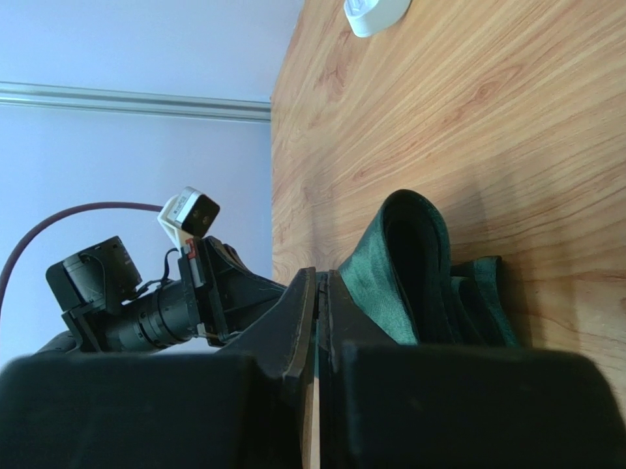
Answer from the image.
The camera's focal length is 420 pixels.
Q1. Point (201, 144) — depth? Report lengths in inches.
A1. 31.8 in

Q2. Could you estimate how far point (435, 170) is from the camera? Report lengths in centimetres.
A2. 21.1 cm

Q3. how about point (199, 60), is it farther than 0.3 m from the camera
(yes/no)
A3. Yes

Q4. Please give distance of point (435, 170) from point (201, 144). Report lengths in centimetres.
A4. 67.0 cm

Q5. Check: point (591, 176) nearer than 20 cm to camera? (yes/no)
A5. Yes

